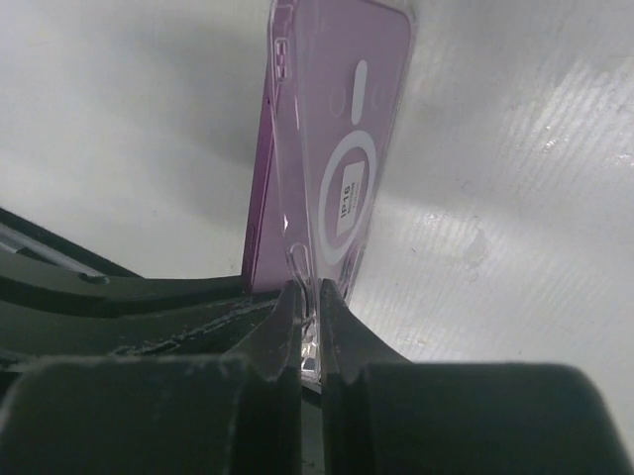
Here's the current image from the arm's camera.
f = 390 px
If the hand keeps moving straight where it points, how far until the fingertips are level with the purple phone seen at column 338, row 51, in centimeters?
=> 6.3 centimeters
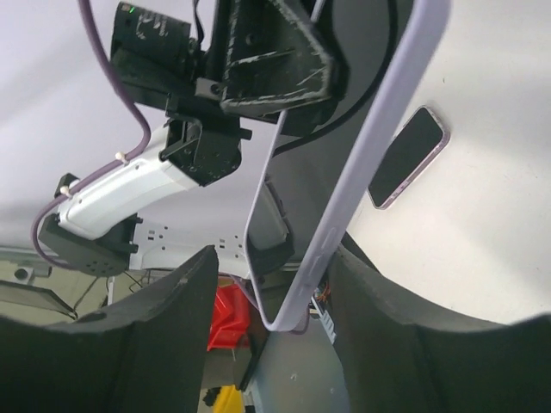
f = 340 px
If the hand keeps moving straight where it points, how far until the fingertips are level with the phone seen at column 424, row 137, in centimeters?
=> 27.2 centimeters
